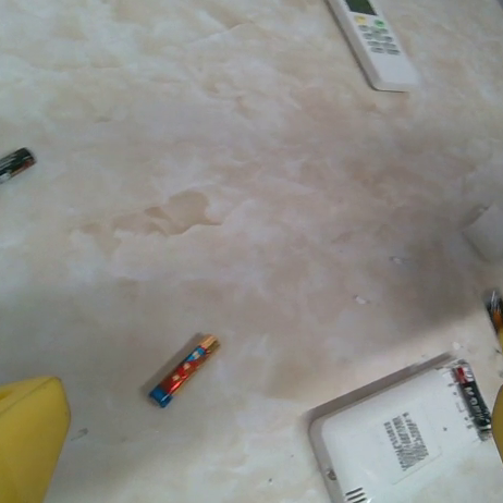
Question: Measuring each object's horizontal distance from the right edge of the image, which is farther, the red-and-blue battery seen at <183, 369> or the remote seen at <373, 37>?
Answer: the red-and-blue battery

Question: In a list sorted by increasing x-coordinate, would an object exactly at the image centre come before or after the remote seen at <373, 37>?
Answer: before

Question: Pulled directly away from the camera, would the red-and-blue battery seen at <183, 369> lead the way ahead of the remote seen at <373, 37>?
Answer: no

Question: To make the red-and-blue battery seen at <183, 369> as far from the camera as the remote seen at <373, 37>, which way would the red-and-blue battery seen at <183, 369> need to move, away from the camera or toward the camera?
Answer: away from the camera

